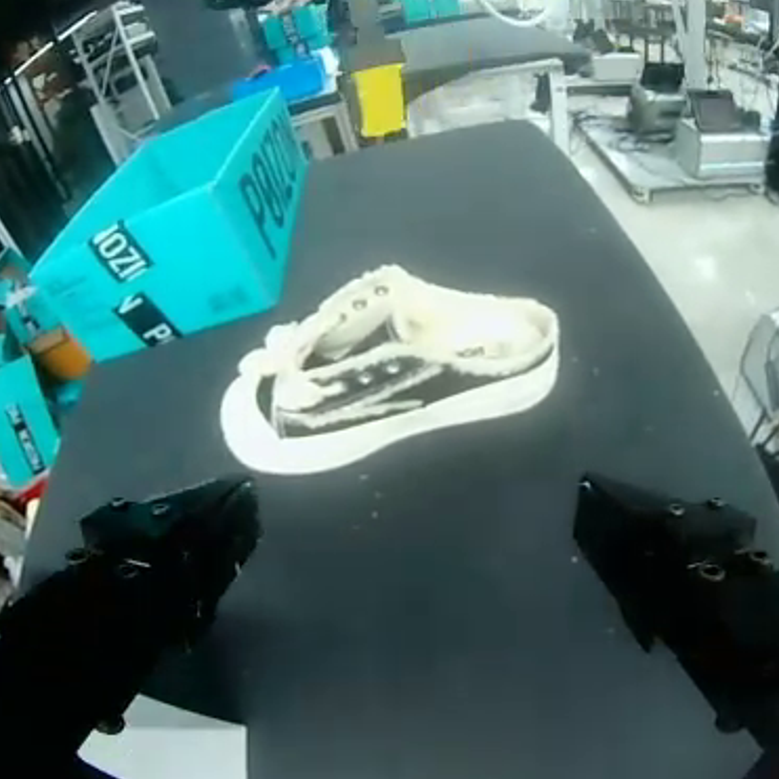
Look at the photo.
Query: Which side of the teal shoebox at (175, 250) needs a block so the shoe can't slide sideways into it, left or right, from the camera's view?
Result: Right.
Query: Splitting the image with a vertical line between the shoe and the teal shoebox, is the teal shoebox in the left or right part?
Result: Left.
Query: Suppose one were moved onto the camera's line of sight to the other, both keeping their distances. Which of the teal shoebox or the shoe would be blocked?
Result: The teal shoebox.
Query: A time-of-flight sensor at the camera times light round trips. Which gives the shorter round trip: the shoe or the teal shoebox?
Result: The shoe.
